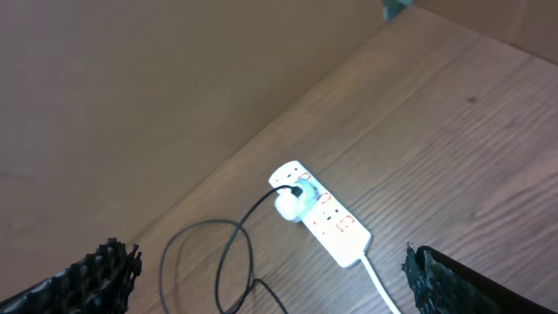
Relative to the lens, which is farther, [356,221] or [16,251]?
[16,251]

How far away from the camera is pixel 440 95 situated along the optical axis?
486mm

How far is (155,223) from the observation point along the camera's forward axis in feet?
2.108

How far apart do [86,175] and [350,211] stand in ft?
1.490

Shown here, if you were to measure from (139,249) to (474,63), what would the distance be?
761 millimetres

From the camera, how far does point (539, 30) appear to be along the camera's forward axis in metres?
0.417

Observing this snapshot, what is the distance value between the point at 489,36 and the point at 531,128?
7.44 inches

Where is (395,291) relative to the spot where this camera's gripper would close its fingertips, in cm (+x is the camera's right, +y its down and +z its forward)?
(16.7, 15.6, 29.9)

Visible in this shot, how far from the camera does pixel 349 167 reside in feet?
1.647

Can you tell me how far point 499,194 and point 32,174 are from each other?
69.1 centimetres

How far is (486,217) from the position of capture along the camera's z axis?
386 millimetres

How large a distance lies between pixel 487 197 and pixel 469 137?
98 mm

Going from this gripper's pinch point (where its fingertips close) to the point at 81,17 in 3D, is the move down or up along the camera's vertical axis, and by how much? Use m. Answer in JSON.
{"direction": "up", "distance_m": 0.202}

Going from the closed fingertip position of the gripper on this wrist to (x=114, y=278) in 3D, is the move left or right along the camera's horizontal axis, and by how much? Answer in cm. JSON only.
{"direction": "left", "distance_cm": 4.7}

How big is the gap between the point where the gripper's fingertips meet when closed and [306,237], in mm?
404

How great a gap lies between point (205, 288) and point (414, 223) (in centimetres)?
38.1

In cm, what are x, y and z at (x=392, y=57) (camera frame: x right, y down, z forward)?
(23.2, -19.7, 56.1)

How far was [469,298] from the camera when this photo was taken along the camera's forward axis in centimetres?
6.9

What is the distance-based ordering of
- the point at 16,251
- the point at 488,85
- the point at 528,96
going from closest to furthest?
the point at 528,96 < the point at 488,85 < the point at 16,251

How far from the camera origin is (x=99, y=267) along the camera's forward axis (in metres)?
0.075

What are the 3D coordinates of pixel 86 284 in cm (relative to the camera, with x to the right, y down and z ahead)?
(-4.7, 3.2, 7.0)

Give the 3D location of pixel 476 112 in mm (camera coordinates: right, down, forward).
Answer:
(321, -69, 448)

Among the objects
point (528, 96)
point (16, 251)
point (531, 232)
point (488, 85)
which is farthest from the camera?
point (16, 251)

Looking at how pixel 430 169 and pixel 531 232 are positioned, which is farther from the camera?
pixel 430 169

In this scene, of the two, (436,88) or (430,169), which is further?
(436,88)

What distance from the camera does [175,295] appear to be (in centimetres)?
54.2

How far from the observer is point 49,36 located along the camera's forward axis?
0.335m
